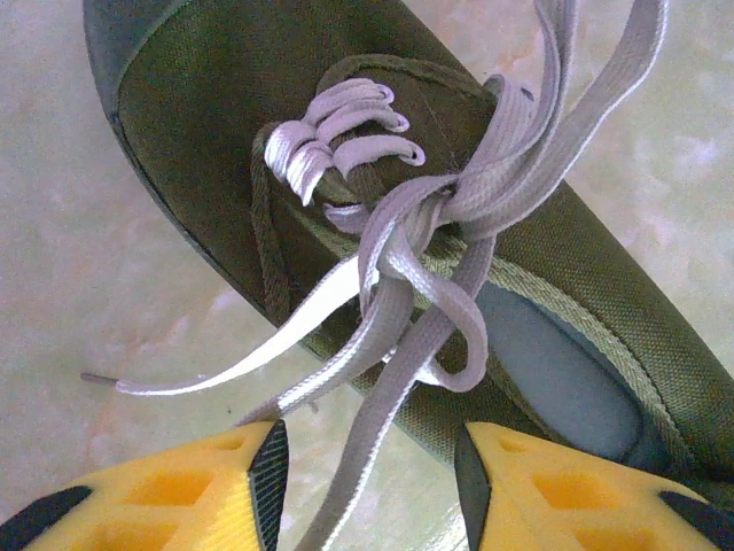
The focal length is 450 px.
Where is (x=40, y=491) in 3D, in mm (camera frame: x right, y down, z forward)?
(-113, 75, 154)

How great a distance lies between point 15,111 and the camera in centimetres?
16.7

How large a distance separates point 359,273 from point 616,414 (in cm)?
10.1

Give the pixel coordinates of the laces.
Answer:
[459,207]

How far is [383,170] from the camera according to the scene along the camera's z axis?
0.098 metres

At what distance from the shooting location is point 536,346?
13.9 centimetres

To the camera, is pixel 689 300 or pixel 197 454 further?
pixel 689 300

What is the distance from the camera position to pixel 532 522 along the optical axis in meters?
0.060

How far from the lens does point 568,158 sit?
89mm

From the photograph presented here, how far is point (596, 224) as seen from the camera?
12.1cm

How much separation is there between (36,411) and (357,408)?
113mm

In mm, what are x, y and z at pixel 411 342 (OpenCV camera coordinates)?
(9, 14, 94)

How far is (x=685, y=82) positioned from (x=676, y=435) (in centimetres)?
14.2

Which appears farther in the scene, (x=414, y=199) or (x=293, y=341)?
(x=293, y=341)

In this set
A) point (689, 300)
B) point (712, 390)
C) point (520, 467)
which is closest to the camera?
point (520, 467)

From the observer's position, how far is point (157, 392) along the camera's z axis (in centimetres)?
15.9

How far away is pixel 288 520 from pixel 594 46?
216 mm

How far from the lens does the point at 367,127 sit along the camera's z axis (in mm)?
106
